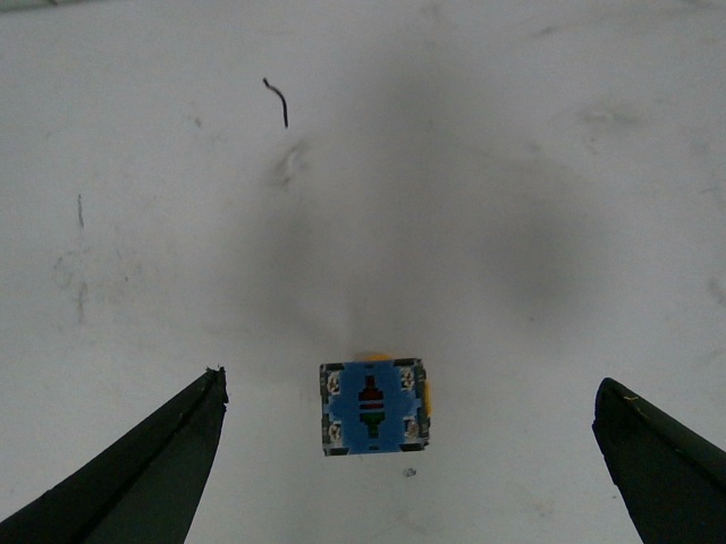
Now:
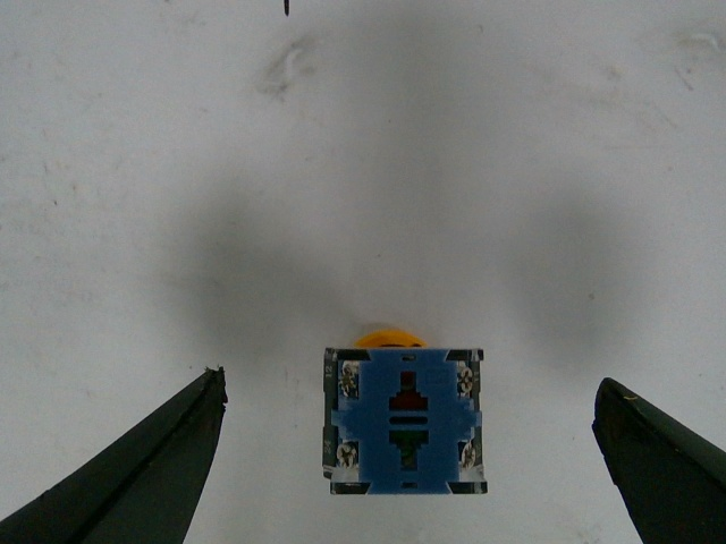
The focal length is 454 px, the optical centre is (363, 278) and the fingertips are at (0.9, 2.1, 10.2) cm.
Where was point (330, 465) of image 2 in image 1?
[326, 442]
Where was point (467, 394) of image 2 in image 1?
[410, 388]
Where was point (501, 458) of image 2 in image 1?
[471, 448]
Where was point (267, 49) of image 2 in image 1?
[273, 153]
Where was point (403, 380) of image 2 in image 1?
[367, 381]
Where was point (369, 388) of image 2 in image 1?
[345, 387]
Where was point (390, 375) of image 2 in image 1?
[358, 378]
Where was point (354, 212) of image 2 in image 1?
[345, 269]
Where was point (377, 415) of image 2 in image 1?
[351, 404]
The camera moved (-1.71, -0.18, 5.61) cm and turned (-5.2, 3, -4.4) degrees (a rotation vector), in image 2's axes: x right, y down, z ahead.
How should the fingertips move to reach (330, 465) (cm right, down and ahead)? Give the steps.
Same point in image 1: (326, 442)
Lens distortion: small
Corrected for the turn = (326, 442) rotated by (5.2, -3, 4.4) degrees = (293, 394)
Parallax in y = 394 - 465 = -71 px
Pixels from centre = 394 - 278 = 116 px
Depth = (focal length * move down - pixels from centre * move ahead) / parallax = (454 * (-0.18) - 116 * 5.61) / (-71) = (-81.72 - 650.76) / (-71) = -732.48 / (-71) = 10.3 cm
Right of the camera = (x - centre x) * depth / focal length = (330 - 363) * 10.3 / 454 = -0.7 cm
Down from the camera = (y - centre y) * depth / focal length = (465 - 278) * 10.3 / 454 = 4.2 cm
Offset = (right, down, depth) - fingertips = (-0.7, 4.2, 10.3) - (0.9, 2.1, 10.2) = (-1.6, 2.1, 0.1) cm
Is that point where the fingertips would close? no
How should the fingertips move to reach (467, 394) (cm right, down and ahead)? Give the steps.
Same point in image 1: (410, 388)
Lens distortion: small
Corrected for the turn = (410, 388) rotated by (5.2, -3, 4.4) degrees = (379, 347)
Parallax in x = 379 - 467 = -88 px
Pixels from centre = 379 - 363 = 16 px
Depth = (focal length * move right - pixels from centre * move ahead) / parallax = (454 * (-1.71) - 16 * 5.61) / (-88) = (-776.34 - 89.76) / (-88) = -866.1 / (-88) = 9.8 cm
Right of the camera = (x - centre x) * depth / focal length = (467 - 363) * 9.8 / 454 = 2.2 cm
Down from the camera = (y - centre y) * depth / focal length = (394 - 278) * 9.8 / 454 = 2.5 cm
Offset = (right, down, depth) - fingertips = (2.2, 2.5, 9.8) - (0.9, 2.1, 10.2) = (1.3, 0.4, -0.4) cm
Is that point where the fingertips would close? yes
